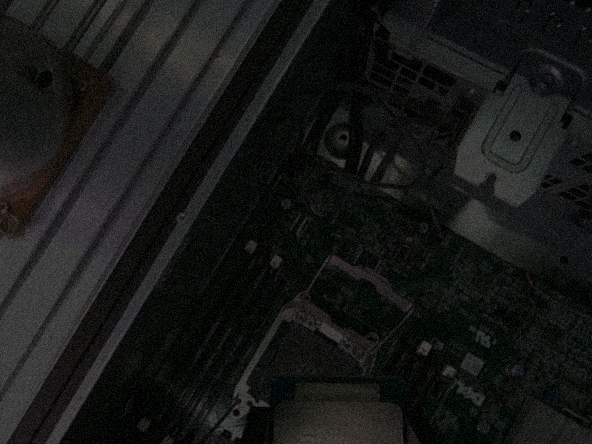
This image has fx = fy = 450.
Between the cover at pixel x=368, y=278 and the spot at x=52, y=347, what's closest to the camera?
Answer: the cover at pixel x=368, y=278
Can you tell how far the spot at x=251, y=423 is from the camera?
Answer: approximately 14.2 cm
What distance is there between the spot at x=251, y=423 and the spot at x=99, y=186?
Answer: approximately 28.0 cm
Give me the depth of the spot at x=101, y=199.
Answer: approximately 36.0 cm
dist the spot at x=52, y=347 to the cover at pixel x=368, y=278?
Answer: approximately 25.4 cm
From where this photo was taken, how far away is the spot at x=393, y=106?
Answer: approximately 34.6 cm
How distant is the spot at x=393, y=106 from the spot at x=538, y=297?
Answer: approximately 17.2 cm
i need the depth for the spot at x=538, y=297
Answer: approximately 31.9 cm
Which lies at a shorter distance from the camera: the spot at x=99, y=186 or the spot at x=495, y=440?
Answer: the spot at x=495, y=440
